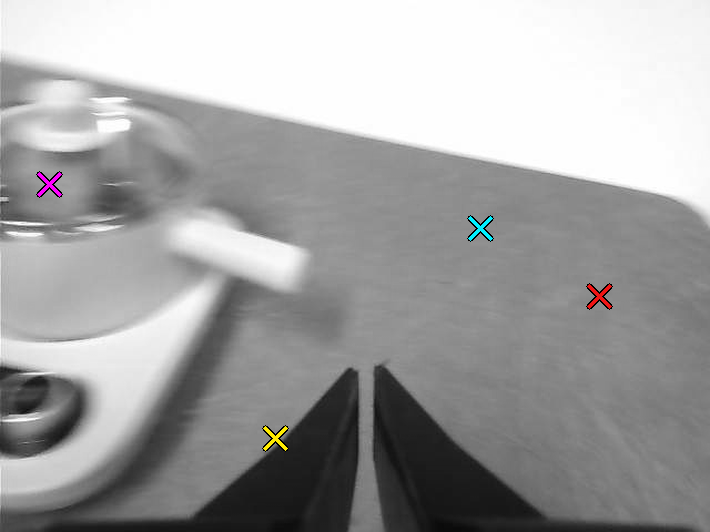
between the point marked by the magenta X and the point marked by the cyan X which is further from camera The point marked by the cyan X
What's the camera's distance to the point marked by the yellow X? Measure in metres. 0.35 m
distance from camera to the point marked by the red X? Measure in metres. 0.53 m
